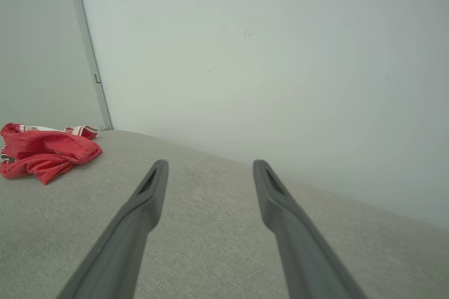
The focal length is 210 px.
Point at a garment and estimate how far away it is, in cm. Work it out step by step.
Position in the image: (45, 149)
Endpoints: (1, 152), (97, 156)
Size in pixels = sqrt((97 - 1)^2 + (156 - 152)^2) = 96 px
Real size: about 20.3 cm
Distance from the camera = focal length * real size / size in pixels = 210 * 20.3 / 96 = 44.4 cm
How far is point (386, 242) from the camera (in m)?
0.267
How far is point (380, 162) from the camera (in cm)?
45.5
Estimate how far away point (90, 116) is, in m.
0.910
